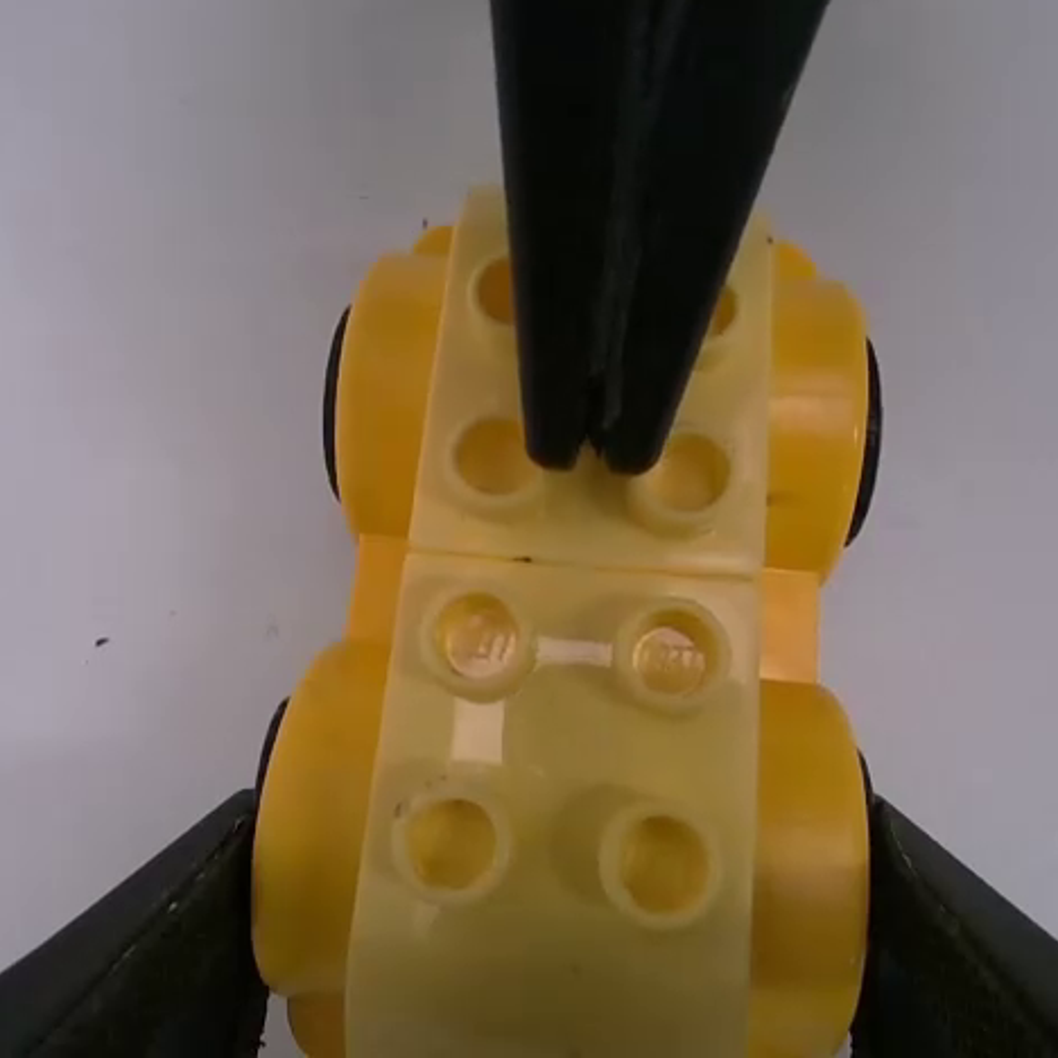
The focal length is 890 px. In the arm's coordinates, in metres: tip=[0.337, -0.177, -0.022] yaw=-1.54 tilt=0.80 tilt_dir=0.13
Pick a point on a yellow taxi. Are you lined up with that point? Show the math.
Yellow taxi: pixel (566, 744)
Going straight down, the gripper lands at: (546, 844)
Gap right in the image ≈ 0.004 m
Gap up in the image ≈ 0.008 m
Image right, in the arm's axes = (cos(yaw), sin(yaw)) = (cos(-1.54), sin(-1.54)) = (0.031, -1.000)
Image up, in the arm's axes = (-sin(yaw), cos(yaw)) = (1.000, 0.031)
Move = gap right × image right + gap up × image up = 0.004 × (0.031, -1.000) + 0.008 × (1.000, 0.031) = (0.008, -0.004) m
Goal = tip + move = (0.337, -0.177) + (0.008, -0.004) = (0.345, -0.181) m
Length of the move = √(0.008² + (-0.004)²) = 0.009 m
Lined up (within 0.02 m)? 0.009 < 0.02, so yes
